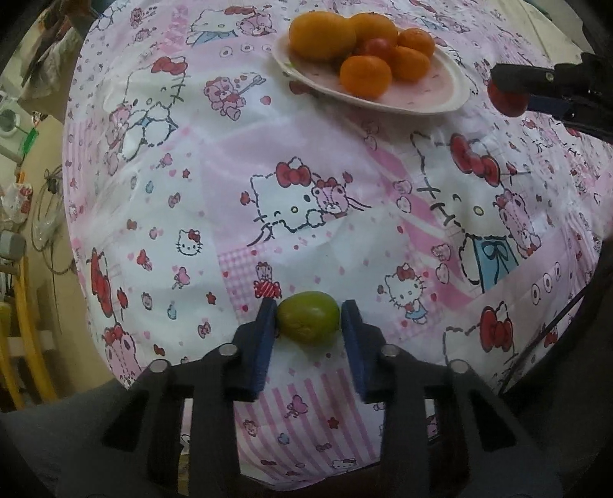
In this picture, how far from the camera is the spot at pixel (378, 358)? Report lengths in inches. Maybe 3 inches.
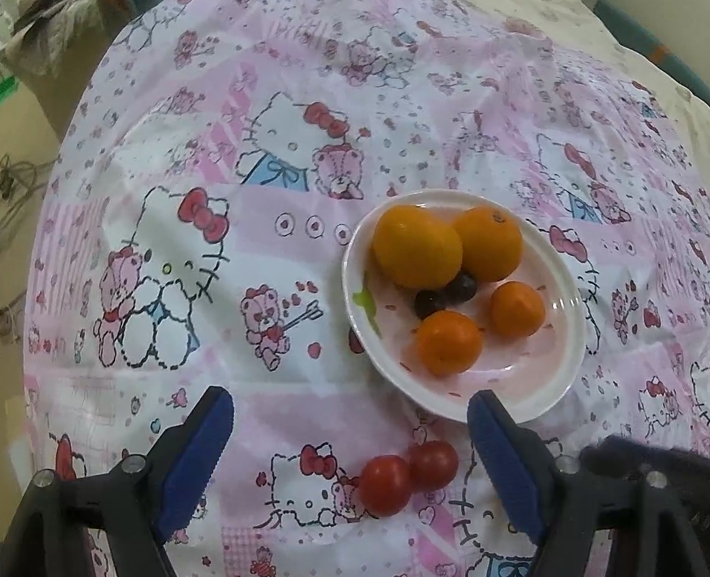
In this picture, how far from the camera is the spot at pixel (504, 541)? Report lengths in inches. Maybe 7 inches.
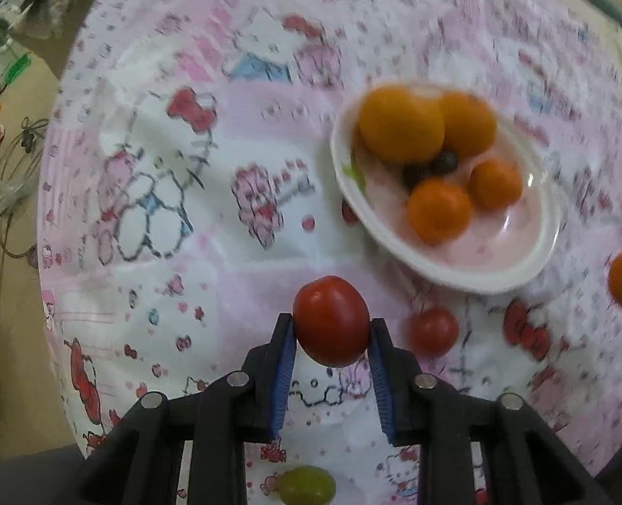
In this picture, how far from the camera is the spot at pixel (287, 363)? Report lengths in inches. Maybe 4 inches.
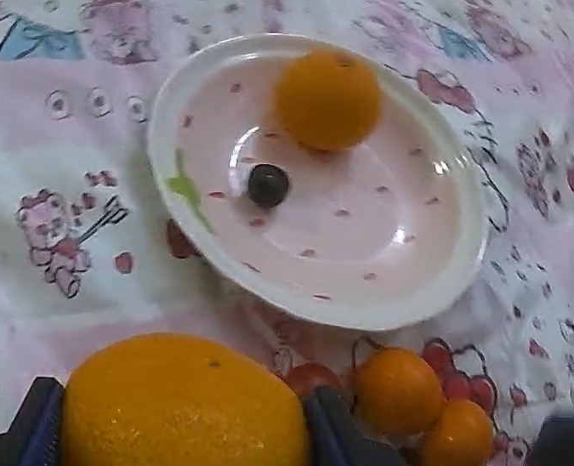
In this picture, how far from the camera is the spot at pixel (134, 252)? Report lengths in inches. Maybe 9 inches.
